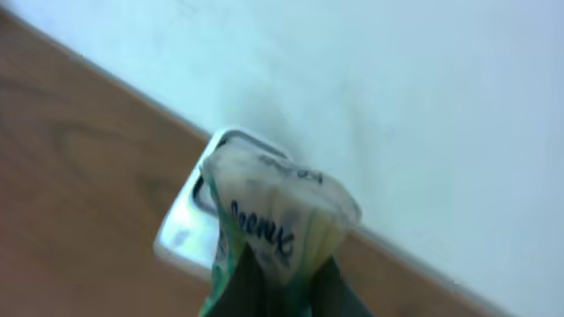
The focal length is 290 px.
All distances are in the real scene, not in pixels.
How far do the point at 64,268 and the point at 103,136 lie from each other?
14.4 centimetres

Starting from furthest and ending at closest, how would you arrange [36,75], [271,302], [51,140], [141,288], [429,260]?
[429,260], [36,75], [51,140], [141,288], [271,302]

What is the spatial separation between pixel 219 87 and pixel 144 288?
21.8 cm

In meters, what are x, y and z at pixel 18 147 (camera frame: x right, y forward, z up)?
(-0.258, 0.279, 0.010)

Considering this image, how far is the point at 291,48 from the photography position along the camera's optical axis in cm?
27.3

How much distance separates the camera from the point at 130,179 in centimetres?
30.7

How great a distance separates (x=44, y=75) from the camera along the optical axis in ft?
1.10

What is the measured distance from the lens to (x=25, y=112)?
0.991 ft

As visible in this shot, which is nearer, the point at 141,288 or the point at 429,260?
the point at 141,288

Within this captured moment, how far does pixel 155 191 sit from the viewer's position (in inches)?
12.24

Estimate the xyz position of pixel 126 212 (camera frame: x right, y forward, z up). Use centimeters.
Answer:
(-15.5, 28.6, -5.4)

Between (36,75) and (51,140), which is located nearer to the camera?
(51,140)

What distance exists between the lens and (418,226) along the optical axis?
379 mm

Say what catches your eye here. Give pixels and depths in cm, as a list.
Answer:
- white barcode scanner [183, 229]: 25.2 cm
- small soft tissue pack [278, 212]: 7.8 cm

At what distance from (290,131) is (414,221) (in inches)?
7.85

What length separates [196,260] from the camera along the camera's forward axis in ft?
0.93

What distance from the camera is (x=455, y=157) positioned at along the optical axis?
0.29 meters
